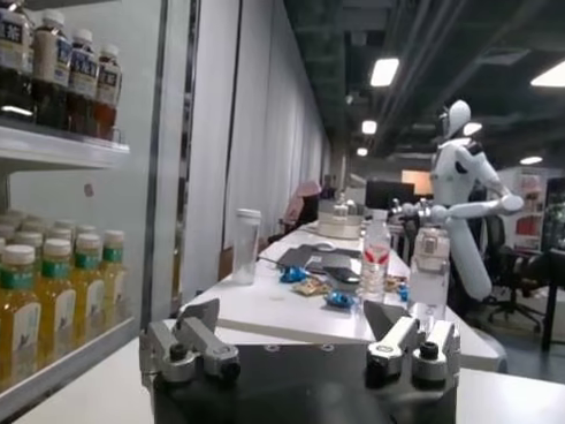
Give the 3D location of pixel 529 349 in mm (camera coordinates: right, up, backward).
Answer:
(1889, -1051, -2929)

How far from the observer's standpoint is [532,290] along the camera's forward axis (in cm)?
379.5

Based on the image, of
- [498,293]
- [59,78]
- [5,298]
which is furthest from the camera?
[498,293]

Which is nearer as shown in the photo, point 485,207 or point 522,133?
point 485,207

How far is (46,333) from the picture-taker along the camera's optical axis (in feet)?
1.907

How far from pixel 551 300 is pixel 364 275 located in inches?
109.91

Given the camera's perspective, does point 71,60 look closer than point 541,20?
Yes

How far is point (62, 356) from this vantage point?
2.027 feet

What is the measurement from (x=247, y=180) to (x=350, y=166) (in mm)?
3975

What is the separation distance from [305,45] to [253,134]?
2936 mm

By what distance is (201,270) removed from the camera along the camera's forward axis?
114.70 inches

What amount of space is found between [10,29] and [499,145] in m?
8.091

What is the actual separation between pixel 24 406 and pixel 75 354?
0.113 m

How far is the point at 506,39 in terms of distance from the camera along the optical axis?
5.504 meters

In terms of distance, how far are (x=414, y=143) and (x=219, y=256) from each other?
5110 mm

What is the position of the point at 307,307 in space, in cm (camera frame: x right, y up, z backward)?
(5.7, -21.8, -87.3)

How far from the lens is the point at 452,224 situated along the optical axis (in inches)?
87.05

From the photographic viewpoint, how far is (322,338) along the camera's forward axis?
70.7cm

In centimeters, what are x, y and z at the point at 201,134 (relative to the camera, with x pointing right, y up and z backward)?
(-58.0, 55.5, -270.9)

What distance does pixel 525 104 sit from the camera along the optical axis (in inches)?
279.27

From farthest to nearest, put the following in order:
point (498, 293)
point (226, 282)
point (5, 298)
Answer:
point (498, 293), point (226, 282), point (5, 298)

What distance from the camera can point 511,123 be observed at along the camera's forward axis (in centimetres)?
714.2

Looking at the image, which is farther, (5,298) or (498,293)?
(498,293)
